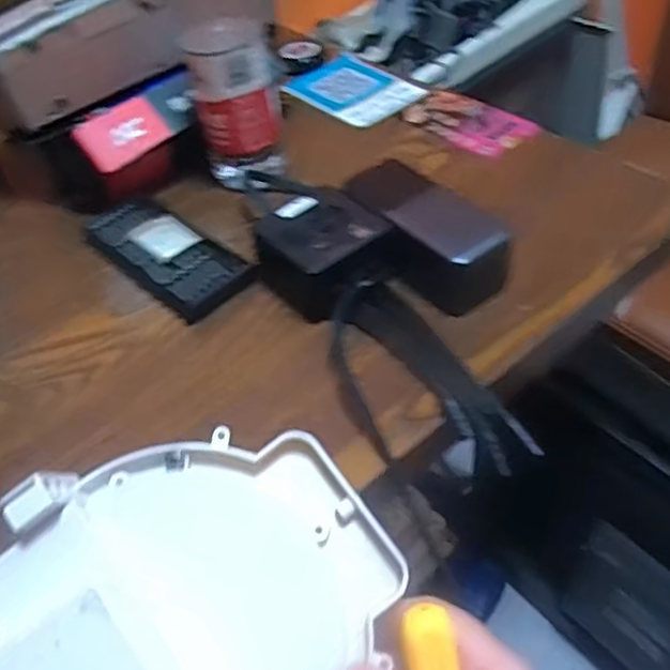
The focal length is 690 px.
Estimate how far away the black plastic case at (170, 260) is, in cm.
55.2
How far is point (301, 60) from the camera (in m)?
0.74
